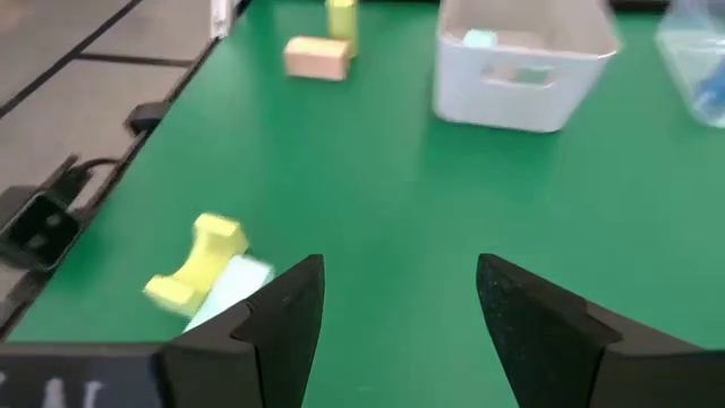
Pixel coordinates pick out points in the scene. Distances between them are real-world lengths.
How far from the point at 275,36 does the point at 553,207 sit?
0.363 m

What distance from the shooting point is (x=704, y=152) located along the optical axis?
1.018 feet

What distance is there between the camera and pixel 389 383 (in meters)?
0.211

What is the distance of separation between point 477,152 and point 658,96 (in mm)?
203

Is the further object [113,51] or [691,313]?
[113,51]

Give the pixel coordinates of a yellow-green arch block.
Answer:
[202, 260]

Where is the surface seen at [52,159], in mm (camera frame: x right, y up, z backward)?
(-1259, 192, -1467)

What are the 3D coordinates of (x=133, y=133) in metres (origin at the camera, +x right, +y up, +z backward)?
(-0.229, 0.073, -0.361)

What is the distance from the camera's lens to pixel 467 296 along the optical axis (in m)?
0.242

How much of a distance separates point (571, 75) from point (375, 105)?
16.9 cm

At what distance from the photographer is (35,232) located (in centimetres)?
23.8

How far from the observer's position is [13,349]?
0.035m

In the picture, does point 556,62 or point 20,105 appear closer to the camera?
point 556,62

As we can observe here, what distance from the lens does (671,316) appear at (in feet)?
0.750

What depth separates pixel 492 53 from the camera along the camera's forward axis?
10.84 inches

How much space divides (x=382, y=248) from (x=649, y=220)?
7.94 inches

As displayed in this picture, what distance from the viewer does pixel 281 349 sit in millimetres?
68

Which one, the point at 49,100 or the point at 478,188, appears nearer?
the point at 478,188
